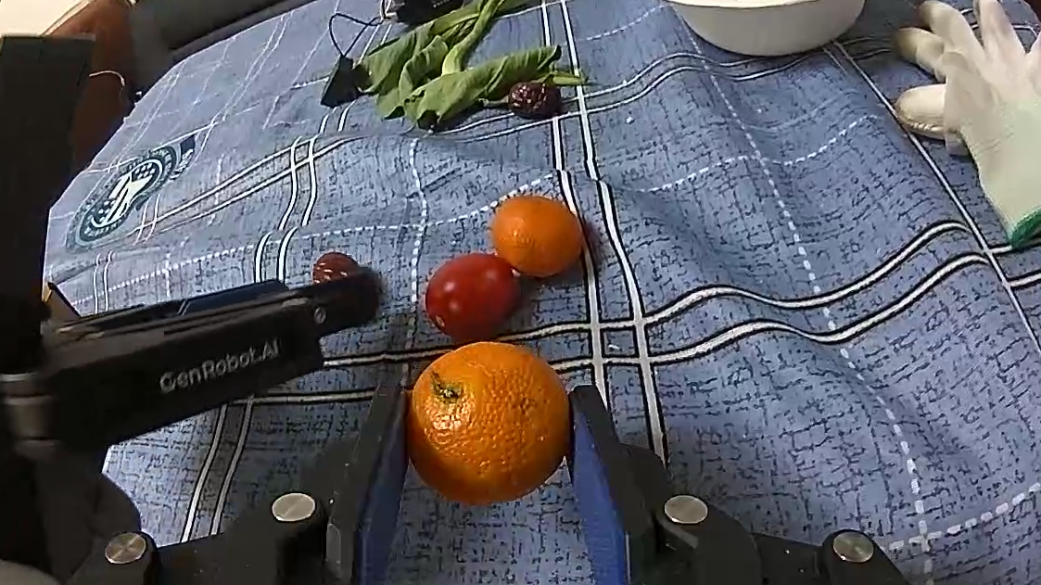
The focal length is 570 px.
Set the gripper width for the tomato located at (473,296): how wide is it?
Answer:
Around 2.9 cm across.
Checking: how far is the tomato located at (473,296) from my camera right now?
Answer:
The camera is 18.7 cm from the tomato located at (473,296).
